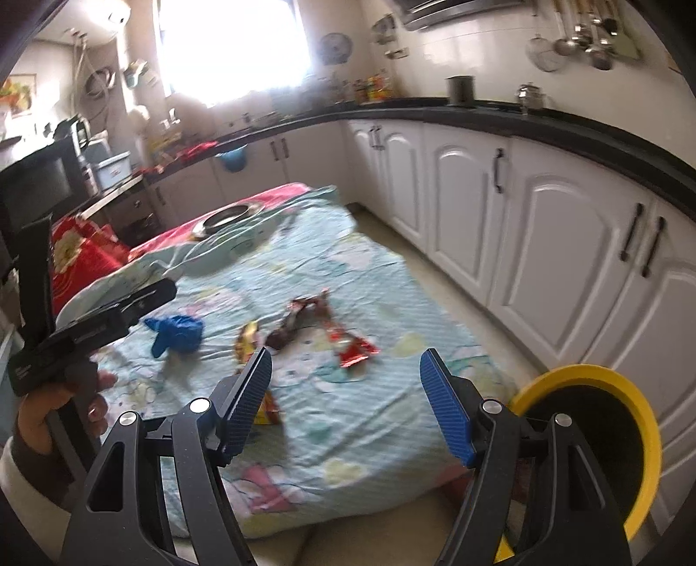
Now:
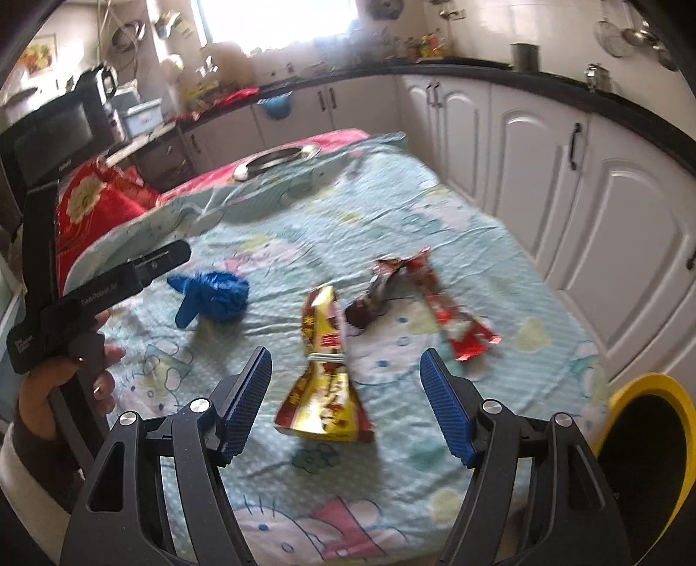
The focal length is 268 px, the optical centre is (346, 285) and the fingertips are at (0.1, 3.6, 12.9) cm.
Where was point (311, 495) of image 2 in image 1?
[241, 462]
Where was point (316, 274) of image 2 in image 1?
[251, 314]
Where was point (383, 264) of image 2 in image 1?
[295, 303]
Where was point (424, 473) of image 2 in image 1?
[317, 445]
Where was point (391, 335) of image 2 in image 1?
[298, 353]
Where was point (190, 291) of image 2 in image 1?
[161, 330]
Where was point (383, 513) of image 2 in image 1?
[290, 474]
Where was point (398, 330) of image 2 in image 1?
[303, 349]
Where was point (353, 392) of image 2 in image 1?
[269, 393]
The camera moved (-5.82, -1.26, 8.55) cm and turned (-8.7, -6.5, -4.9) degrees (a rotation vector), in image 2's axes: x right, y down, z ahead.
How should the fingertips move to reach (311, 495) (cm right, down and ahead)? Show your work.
In image 1: (241, 462)
Lens distortion: noticeable, but triangulation still works here
With the camera's turn undone = (241, 462) rotated by (8.7, 6.5, 4.9) degrees = (270, 396)
Shift in y = 396 - 495 = -99 px
Pixels from centre = 396 - 285 = 111 px
Depth = (focal length × move down - pixels from centre × move ahead) / shift = (268 × (-1.26) - 111 × 8.55) / (-99) = (-337.68 - 949.05) / (-99) = -1286.73 / (-99) = 13.0 cm
Right of the camera ≈ -2.2 cm
Down from the camera ≈ 13.3 cm
From the fingertips = (right, down, depth) - fingertips = (-2.2, 13.3, 13.0) - (0.1, 3.6, 12.9) = (-2.3, 9.7, 0.1) cm
Between the fingers? no
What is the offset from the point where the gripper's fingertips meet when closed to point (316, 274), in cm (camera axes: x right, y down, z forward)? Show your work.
In image 1: (251, 314)
Lens distortion: too large to triangulate
Estimated depth ≈ 26.2 cm
Right of the camera = (x - centre x) × depth / focal length = (316 - 346) × 26.2 / 268 = -2.9 cm
Down from the camera = (y - centre y) × depth / focal length = (274 - 285) × 26.2 / 268 = -1.1 cm
From the fingertips = (right, down, depth) - fingertips = (-2.9, -1.1, 26.2) - (0.1, 3.6, 12.9) = (-3.0, -4.7, 13.3) cm
Between the fingers? no
